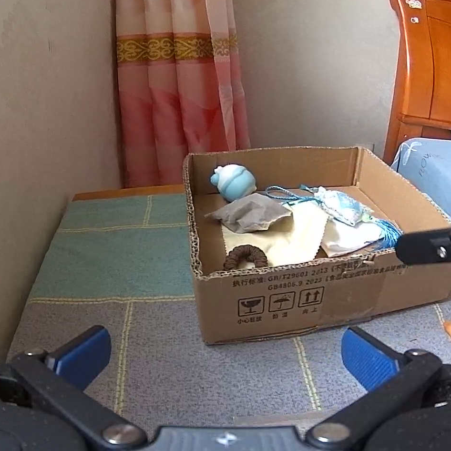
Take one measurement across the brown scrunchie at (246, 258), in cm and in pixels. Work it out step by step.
Actual size ≈ 3.9 cm
Edge pixels: (224, 259), (265, 254)
Apparent size = √((265 − 224)² + (259 − 254)²) = 41 px
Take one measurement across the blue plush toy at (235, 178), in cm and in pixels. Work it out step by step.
Actual size ≈ 4.6 cm
Edge pixels: (219, 192), (247, 169)
Apparent size = √((247 − 219)² + (192 − 169)²) = 36 px
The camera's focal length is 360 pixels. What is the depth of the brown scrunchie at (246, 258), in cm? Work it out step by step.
Depth = focal length × actual size ÷ apparent size = 360 × 3.9 ÷ 41 = 34.2 cm
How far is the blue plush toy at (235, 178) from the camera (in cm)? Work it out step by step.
Depth = focal length × actual size ÷ apparent size = 360 × 4.6 ÷ 36 = 46.0 cm
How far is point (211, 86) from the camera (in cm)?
81.2
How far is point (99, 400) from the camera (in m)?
0.243
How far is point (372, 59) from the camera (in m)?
1.123
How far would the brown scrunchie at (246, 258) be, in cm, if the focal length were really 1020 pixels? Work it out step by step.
Depth = focal length × actual size ÷ apparent size = 1020 × 3.9 ÷ 41 = 97.0 cm
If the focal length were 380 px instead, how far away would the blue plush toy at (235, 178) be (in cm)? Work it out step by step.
Depth = focal length × actual size ÷ apparent size = 380 × 4.6 ÷ 36 = 48.6 cm
